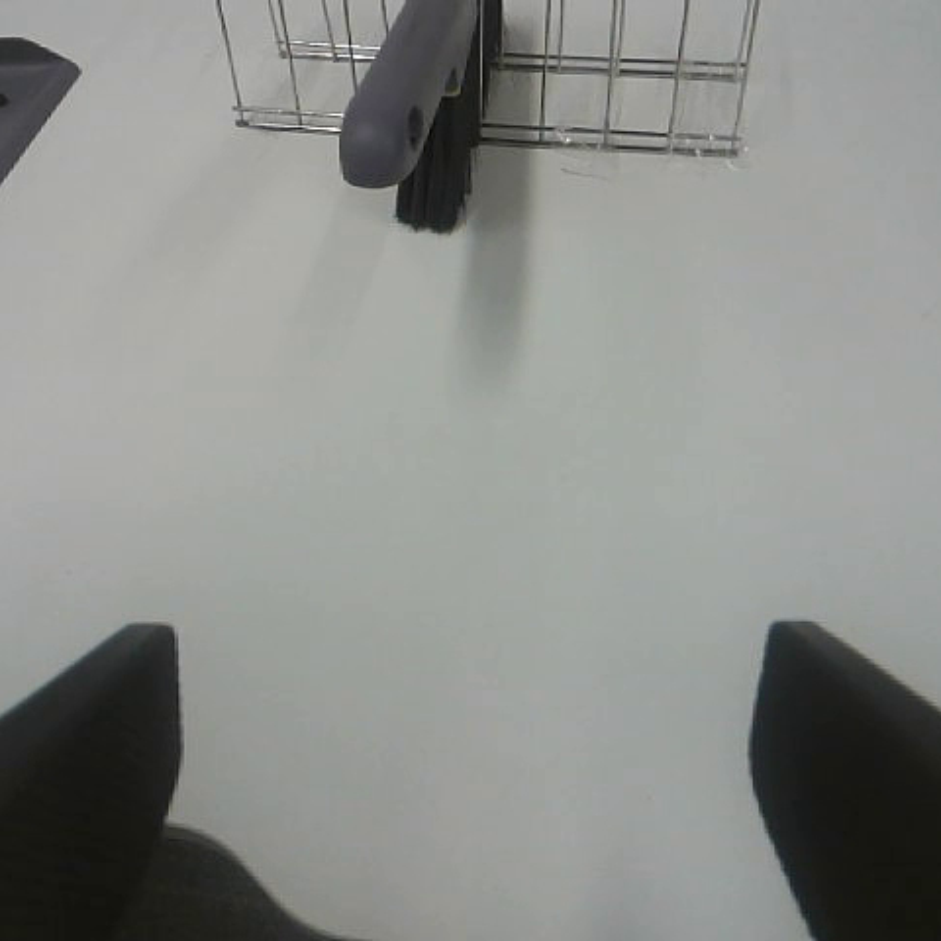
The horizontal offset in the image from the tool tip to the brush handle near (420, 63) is 0.5 in to the left.
